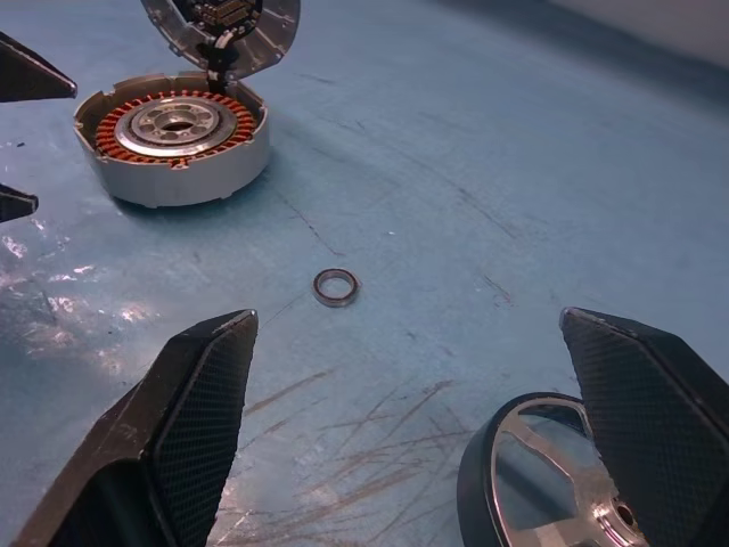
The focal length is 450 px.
Question: The spot at (649, 174) and the spot at (411, 524): which is further from the camera?
[a] the spot at (411, 524) [b] the spot at (649, 174)
Answer: [b] the spot at (649, 174)

Question: How much is the distance from the spot at (411, 524) to the spot at (355, 351)?
[a] 68 millimeters [b] 46 millimeters
Answer: [a] 68 millimeters

Question: Is the distance from the camera to the spot at (355, 351) smaller than the distance from the camera to the spot at (338, 79)?
[a] No [b] Yes
Answer: [b] Yes

Question: Now determine: the spot at (255, 206) or the spot at (615, 339), which is farther from the camera?
[a] the spot at (255, 206) [b] the spot at (615, 339)
Answer: [a] the spot at (255, 206)

